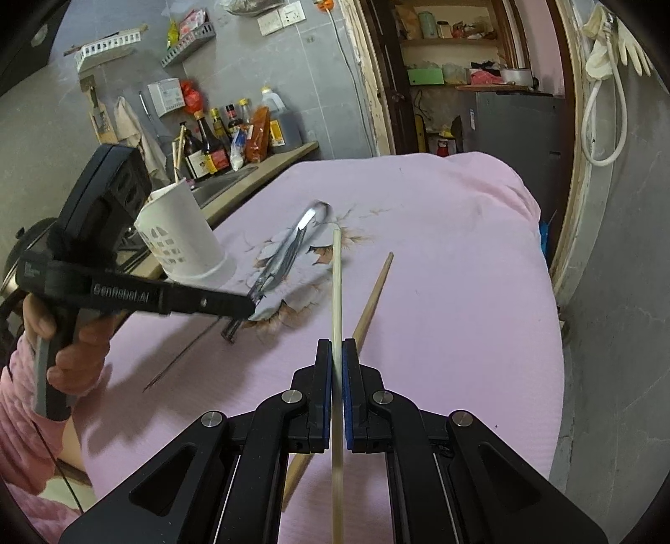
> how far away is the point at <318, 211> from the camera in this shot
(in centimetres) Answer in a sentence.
From the lens, the point at <318, 211> is about 35.3 centimetres away.
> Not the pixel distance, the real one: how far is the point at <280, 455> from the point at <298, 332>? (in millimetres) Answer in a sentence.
The direct distance between the point at <280, 455> and the point at <298, 332> works out to 154 millimetres.
